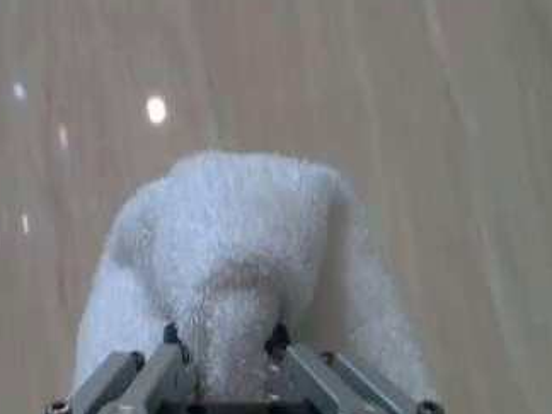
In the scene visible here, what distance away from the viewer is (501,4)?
305mm

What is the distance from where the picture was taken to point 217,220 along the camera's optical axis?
0.621 feet

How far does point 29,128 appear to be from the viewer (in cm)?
28.1

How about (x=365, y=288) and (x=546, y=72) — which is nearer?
(x=365, y=288)

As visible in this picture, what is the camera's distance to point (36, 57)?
0.288 meters

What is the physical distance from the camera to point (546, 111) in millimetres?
296

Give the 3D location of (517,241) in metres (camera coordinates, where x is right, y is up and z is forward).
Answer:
(0.114, -0.011, 0.284)

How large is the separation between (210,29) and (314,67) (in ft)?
0.190

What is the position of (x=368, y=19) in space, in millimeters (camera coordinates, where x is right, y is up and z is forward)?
(48, 76, 300)

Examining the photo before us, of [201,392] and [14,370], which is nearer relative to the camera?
[201,392]

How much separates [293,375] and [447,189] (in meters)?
0.153

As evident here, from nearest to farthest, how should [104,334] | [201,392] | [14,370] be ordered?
1. [201,392]
2. [104,334]
3. [14,370]

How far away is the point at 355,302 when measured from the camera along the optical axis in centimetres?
20.9

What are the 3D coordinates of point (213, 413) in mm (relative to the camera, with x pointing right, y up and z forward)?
(-16, -39, 143)

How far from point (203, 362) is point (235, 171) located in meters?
0.054

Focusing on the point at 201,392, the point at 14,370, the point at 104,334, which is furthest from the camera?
the point at 14,370

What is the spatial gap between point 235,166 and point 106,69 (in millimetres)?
124

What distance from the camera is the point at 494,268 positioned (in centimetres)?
28.1

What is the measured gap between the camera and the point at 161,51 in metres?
0.292

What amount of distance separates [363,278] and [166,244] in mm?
73

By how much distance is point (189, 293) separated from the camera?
17.9 centimetres

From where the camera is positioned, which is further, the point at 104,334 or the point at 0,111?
the point at 0,111

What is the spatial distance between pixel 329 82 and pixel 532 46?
4.12 inches
